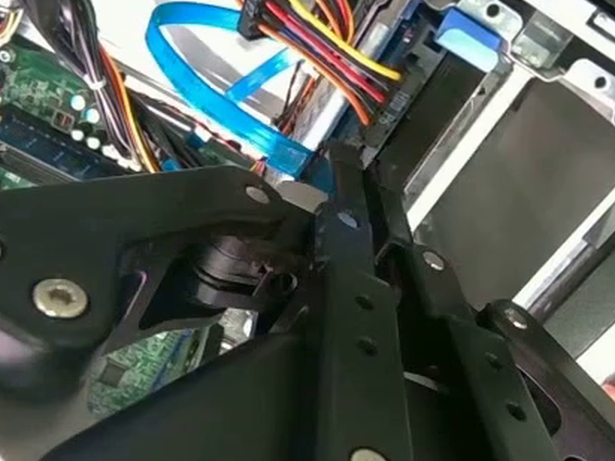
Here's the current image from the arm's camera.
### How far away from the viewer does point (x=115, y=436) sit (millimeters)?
~62mm

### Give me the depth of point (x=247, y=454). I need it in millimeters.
~67mm

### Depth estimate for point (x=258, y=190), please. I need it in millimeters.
~113mm

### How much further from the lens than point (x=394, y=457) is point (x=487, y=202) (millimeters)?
~215mm

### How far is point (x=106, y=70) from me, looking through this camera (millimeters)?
~252mm

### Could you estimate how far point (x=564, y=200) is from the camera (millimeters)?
~215mm

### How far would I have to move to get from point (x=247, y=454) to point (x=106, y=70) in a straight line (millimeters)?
~222mm

